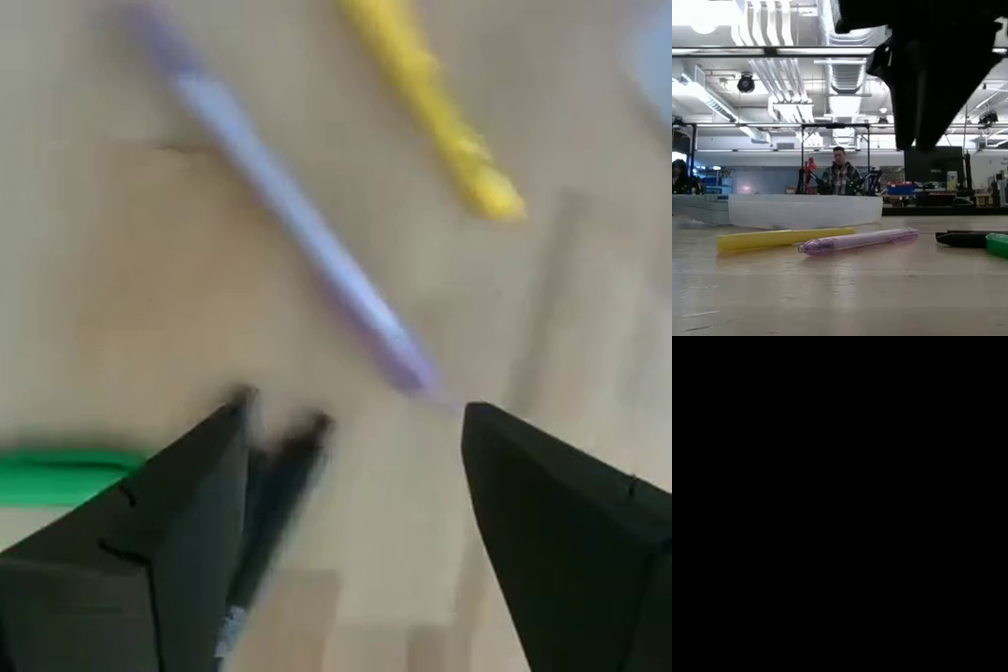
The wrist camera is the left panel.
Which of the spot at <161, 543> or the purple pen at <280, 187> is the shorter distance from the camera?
The spot at <161, 543> is nearer.

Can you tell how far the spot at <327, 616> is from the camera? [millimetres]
Estimated at 216 mm.

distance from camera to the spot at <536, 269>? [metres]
0.201 m from the camera.

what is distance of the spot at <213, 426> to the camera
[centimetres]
Looks like 9.3 cm.

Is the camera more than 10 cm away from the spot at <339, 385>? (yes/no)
yes

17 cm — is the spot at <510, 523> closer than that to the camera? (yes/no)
yes

